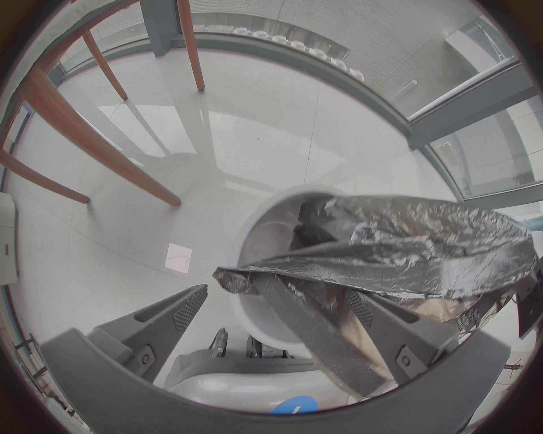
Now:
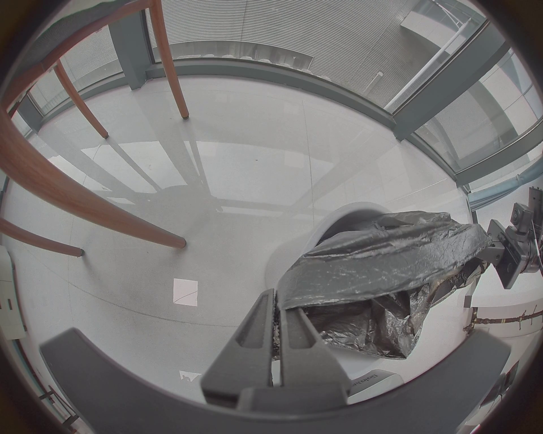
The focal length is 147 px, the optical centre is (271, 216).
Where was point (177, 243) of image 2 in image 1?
[172, 201]
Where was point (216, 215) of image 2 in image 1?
[212, 183]
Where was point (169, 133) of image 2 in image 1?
[185, 102]
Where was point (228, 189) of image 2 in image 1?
[228, 162]
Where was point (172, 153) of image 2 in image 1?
[185, 121]
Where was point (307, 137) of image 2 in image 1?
[316, 127]
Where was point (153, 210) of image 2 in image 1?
[158, 170]
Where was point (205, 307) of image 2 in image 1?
[185, 262]
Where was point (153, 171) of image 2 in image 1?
[165, 134]
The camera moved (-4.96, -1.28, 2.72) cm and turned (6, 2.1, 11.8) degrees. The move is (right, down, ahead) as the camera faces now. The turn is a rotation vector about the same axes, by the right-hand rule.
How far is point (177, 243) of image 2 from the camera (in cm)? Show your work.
Match in image 1: (172, 201)
Lens distortion: too large to triangulate
Estimated depth ≈ 28.0 cm
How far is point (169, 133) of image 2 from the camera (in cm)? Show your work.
Match in image 1: (185, 102)
Lens distortion: too large to triangulate
Estimated depth ≈ 38.1 cm
